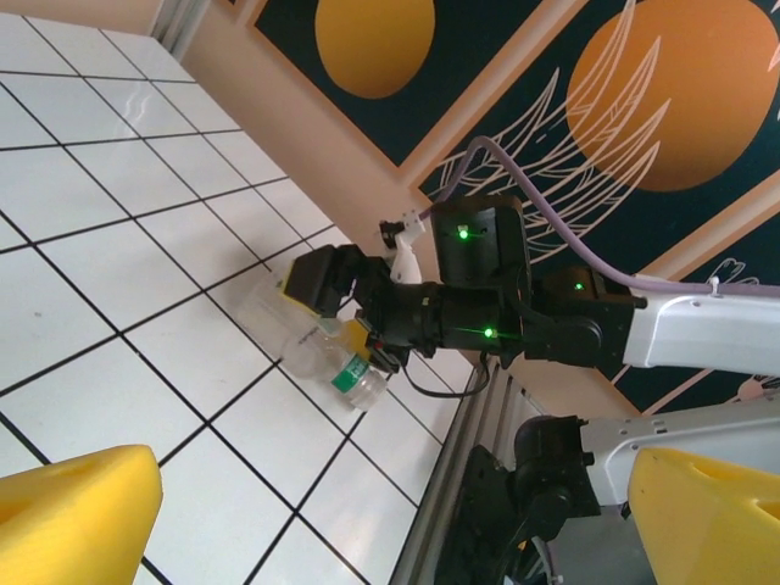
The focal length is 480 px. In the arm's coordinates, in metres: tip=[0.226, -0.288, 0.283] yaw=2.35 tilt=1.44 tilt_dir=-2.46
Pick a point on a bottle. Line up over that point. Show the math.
Bottle: pixel (321, 350)
Going straight down, the gripper lands: below the image
Offset right in the image ≈ 0.111 m
Offset up in the image ≈ 0.334 m
Image right, in the arm's axes = (cos(yaw), sin(yaw)) = (cos(2.35), sin(2.35)) = (-0.703, 0.711)
Image up, in the arm's axes = (-sin(yaw), cos(yaw)) = (-0.711, -0.703)
Move = offset right × image right + offset up × image up = 0.111 × (-0.703, 0.711) + 0.334 × (-0.711, -0.703) = (-0.316, -0.156) m
New position = tip + move = (0.226, -0.288) + (-0.316, -0.156) = (-0.090, -0.444) m
Distance to move = √((-0.316)² + (-0.156)²) = 0.352 m
Lined up before moving (within 0.02 m)? 0.352 ≥ 0.02, so no
